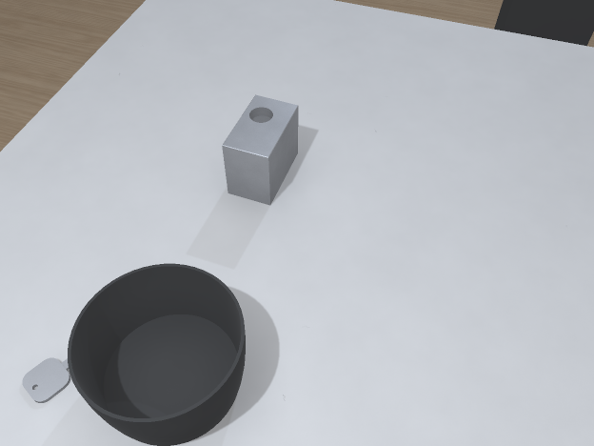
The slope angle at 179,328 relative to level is 0°.
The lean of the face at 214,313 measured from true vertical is 8°.
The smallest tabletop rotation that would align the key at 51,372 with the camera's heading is 43°.
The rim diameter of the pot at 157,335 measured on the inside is 10.7 centimeters.
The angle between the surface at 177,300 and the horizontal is 82°.
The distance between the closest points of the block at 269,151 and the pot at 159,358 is 12.3 centimeters.
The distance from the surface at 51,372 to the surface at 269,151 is 23.8 centimeters.
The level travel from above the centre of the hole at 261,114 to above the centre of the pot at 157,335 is 22.8 centimeters.
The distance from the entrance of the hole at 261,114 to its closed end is 1.0 centimeters.
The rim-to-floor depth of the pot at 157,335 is 5.8 centimeters.
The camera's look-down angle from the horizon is 51°.
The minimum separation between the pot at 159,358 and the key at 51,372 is 1.6 centimeters.
